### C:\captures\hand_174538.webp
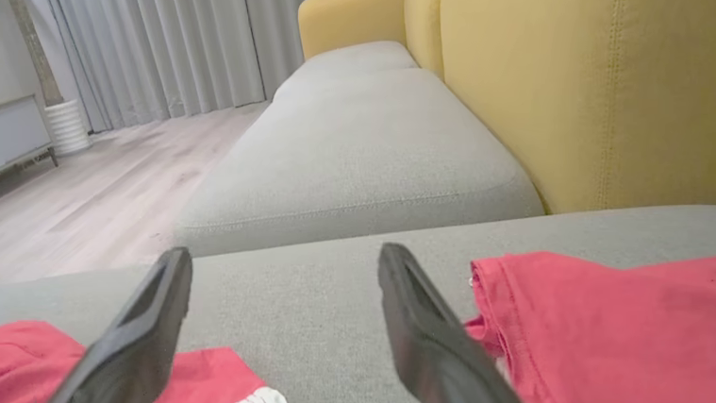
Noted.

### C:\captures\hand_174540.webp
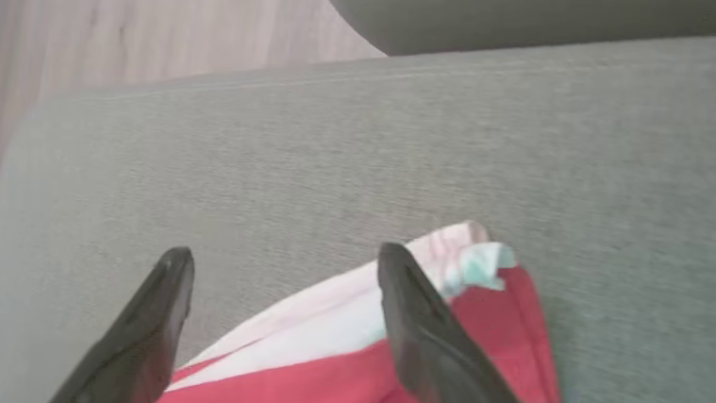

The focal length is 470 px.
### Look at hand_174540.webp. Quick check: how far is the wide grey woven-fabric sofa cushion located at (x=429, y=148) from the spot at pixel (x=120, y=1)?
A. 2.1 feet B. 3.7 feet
B.

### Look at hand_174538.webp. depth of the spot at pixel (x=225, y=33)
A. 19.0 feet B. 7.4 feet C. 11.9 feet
C.

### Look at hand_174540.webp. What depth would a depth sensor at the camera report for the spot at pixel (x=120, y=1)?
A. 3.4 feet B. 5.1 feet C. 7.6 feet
A.

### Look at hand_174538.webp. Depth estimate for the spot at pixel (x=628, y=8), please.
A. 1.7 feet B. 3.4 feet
A.

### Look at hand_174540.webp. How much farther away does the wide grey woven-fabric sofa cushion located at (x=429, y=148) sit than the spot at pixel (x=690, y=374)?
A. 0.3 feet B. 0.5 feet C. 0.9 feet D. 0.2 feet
D.

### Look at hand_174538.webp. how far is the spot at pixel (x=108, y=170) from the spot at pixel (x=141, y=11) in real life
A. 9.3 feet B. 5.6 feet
B.

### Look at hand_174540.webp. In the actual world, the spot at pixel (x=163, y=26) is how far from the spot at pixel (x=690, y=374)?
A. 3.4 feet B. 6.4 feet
A.

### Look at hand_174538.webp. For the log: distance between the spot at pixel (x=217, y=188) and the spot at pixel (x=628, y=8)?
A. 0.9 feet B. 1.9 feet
B.

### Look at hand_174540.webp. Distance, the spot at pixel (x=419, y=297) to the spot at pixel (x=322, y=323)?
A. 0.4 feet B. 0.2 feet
A.

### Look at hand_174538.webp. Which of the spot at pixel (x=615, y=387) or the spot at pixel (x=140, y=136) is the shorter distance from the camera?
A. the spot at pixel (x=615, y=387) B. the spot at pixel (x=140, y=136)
A.

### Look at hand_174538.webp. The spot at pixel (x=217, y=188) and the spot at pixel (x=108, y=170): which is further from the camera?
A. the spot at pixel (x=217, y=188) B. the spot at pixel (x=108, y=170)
B.

